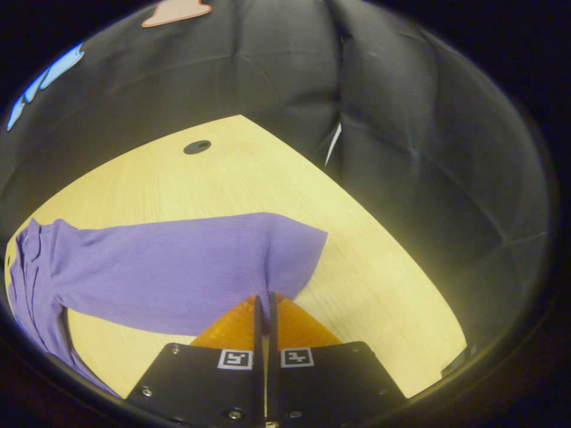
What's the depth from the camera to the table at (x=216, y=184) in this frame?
approx. 24.6 centimetres

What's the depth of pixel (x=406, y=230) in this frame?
approx. 47.8 centimetres

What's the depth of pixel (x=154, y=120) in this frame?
approx. 34.2 centimetres

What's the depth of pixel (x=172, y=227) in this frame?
approx. 18.9 centimetres

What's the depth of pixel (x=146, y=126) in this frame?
approx. 33.8 centimetres

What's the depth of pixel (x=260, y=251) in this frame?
approx. 17.4 centimetres

